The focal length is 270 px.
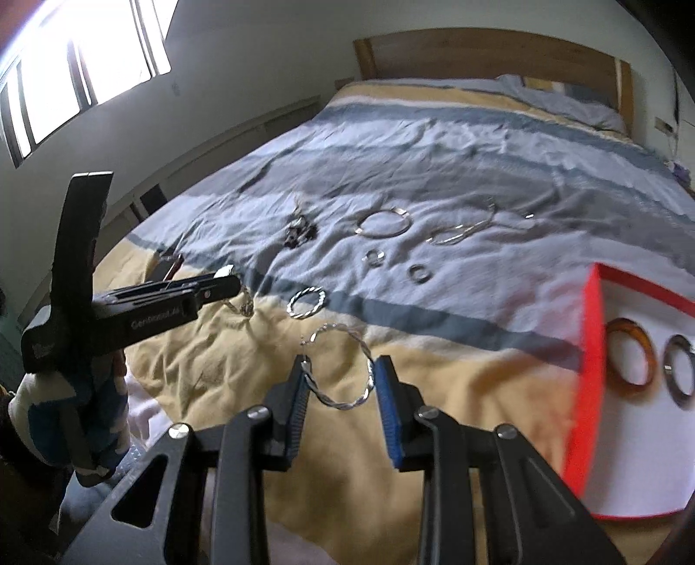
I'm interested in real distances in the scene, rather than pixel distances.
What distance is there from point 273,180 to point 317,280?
35.9 centimetres

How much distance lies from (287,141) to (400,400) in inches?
36.34

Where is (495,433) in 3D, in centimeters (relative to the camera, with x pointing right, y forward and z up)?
(4.8, 6.6, -4.4)

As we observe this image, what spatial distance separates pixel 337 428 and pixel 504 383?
117 millimetres

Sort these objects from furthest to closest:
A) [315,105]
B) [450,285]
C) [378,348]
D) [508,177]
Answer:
1. [315,105]
2. [508,177]
3. [450,285]
4. [378,348]

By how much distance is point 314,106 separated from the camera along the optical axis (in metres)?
1.75

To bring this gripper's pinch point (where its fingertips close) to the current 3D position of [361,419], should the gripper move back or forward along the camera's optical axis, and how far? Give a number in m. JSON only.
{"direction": "forward", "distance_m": 0.031}

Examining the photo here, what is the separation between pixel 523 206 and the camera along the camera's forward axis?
11.22 inches

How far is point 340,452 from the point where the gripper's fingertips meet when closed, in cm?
6.1

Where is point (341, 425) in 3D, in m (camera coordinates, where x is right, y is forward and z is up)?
(-0.002, 0.157, -0.085)

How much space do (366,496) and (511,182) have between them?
44.2cm

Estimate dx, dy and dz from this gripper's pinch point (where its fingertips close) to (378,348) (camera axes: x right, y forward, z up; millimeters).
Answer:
(25, 73, -7)

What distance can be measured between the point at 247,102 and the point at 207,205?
1276mm

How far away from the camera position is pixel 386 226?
312mm

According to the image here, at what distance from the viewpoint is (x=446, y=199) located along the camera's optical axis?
1.071ft

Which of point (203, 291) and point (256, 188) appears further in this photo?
point (256, 188)

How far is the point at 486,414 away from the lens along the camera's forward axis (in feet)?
0.46

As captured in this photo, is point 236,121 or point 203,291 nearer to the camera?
point 203,291

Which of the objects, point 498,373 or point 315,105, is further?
point 315,105

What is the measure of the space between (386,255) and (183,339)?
24.2 centimetres

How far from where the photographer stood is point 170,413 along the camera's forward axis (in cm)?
19.8

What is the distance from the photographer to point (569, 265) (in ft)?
0.68

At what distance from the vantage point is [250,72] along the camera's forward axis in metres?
1.18

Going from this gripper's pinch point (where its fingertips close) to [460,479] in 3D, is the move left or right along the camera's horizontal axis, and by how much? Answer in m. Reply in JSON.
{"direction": "right", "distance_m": 0.028}

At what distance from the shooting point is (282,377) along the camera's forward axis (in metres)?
0.20

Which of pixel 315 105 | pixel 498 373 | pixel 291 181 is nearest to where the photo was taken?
pixel 498 373

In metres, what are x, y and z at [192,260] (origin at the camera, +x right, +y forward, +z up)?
(-0.241, 0.374, 0.052)
